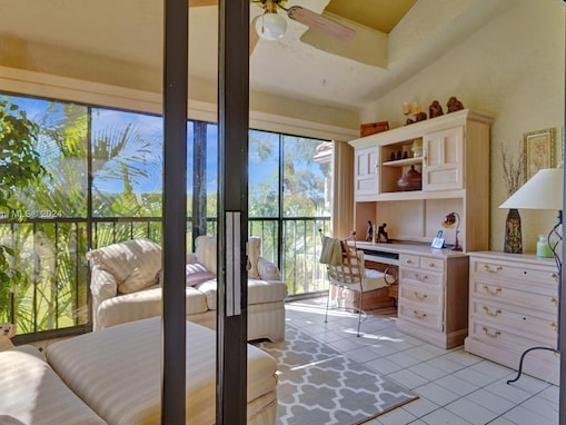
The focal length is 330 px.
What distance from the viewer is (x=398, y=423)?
6.29ft

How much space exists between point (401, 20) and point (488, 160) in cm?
181

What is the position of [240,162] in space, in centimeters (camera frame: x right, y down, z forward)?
(-10, -11, 76)

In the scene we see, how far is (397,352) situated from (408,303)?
0.63m

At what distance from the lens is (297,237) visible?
4.59 m

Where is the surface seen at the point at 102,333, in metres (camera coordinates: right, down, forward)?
(-0.46, 0.31, 0.83)

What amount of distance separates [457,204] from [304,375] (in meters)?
2.45

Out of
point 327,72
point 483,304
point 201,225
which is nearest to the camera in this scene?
point 201,225

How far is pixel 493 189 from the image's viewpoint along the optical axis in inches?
132

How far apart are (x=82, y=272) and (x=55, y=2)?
0.66 m

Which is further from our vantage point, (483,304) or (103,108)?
(483,304)

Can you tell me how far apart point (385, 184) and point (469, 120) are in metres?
1.19

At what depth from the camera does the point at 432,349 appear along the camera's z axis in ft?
9.79

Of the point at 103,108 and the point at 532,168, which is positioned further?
the point at 532,168

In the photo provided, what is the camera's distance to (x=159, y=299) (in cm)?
67

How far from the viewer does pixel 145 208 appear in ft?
2.37

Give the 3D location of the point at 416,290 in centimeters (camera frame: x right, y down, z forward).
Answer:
(132, 78, 331)

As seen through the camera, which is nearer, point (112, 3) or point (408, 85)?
point (112, 3)

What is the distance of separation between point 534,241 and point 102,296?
3522 mm

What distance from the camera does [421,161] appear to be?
3.68m

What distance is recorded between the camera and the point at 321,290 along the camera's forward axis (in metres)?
4.79

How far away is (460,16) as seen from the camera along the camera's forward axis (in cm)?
325

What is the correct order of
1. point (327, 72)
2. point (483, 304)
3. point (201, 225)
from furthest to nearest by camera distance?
1. point (327, 72)
2. point (483, 304)
3. point (201, 225)
